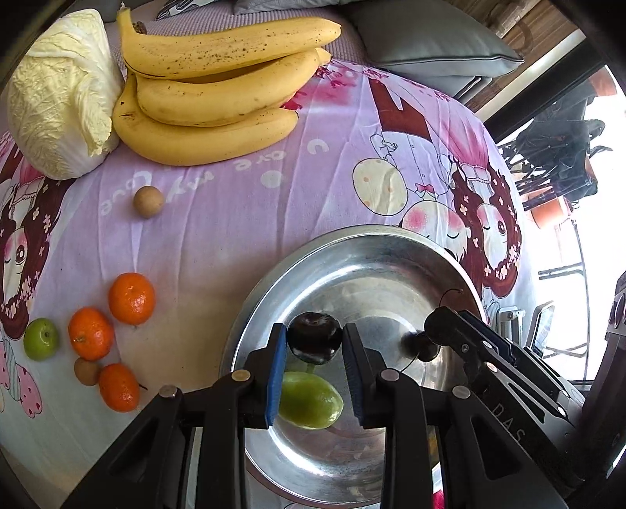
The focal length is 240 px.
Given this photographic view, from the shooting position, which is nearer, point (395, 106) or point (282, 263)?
point (282, 263)

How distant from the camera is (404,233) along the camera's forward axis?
0.564 ft

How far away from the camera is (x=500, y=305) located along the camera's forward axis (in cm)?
23.0

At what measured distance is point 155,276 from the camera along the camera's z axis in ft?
0.49

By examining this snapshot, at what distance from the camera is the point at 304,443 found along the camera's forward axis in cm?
15.2

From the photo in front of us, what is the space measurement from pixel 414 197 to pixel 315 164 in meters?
0.10

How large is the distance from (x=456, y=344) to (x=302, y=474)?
0.490 feet

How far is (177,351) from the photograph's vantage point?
146 mm

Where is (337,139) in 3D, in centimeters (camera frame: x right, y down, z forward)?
(2.5, -12.7, 21.1)

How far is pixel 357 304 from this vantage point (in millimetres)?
186

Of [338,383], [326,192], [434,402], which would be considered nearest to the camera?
[434,402]

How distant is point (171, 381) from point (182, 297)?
64 mm

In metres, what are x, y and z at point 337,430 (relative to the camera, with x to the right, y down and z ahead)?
(0.021, 0.130, 0.161)

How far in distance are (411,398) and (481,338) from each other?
0.265 ft

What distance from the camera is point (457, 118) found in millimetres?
281

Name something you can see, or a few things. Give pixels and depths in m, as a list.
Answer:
- steel bowl (352, 250): 0.171 m
- bananas (211, 101): 0.130 m

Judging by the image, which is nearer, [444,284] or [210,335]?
[210,335]

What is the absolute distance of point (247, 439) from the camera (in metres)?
0.12
